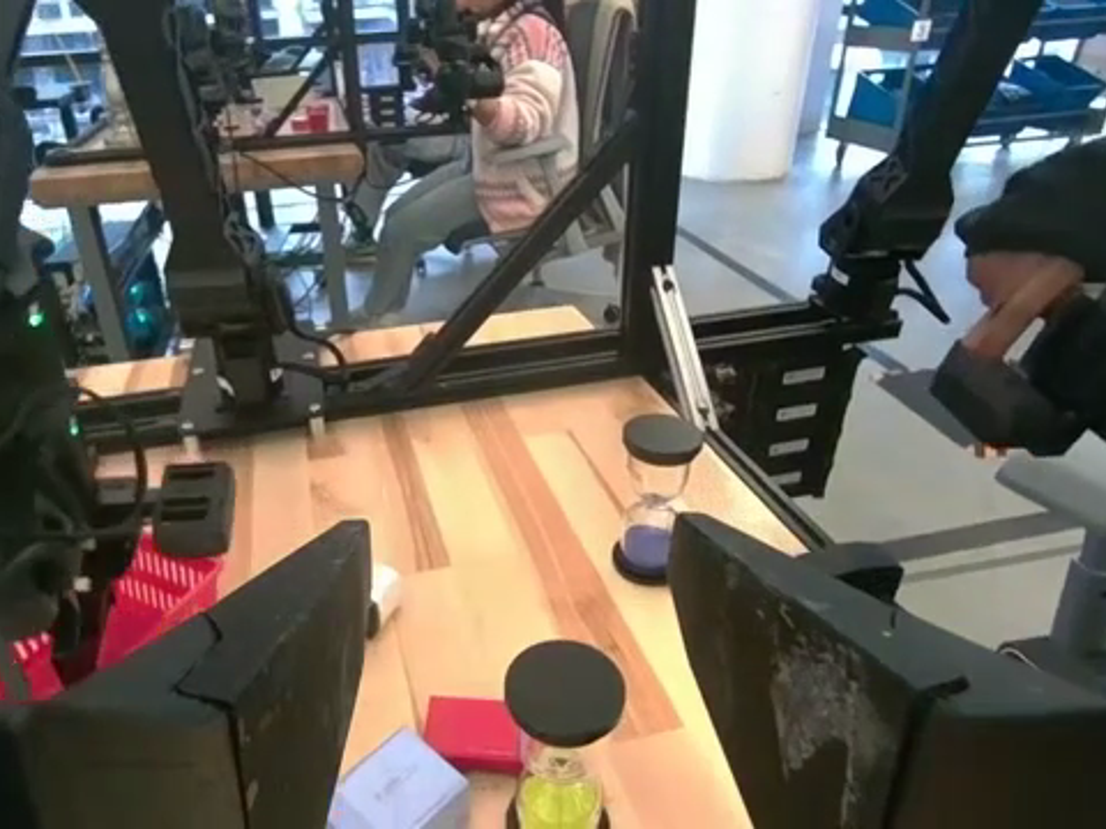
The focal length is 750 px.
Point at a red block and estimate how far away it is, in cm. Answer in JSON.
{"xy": [473, 738], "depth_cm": 36.1}
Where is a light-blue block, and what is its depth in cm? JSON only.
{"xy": [402, 793], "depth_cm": 32.7}
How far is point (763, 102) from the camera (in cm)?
374.8
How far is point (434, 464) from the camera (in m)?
0.600
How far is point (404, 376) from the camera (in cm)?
67.5
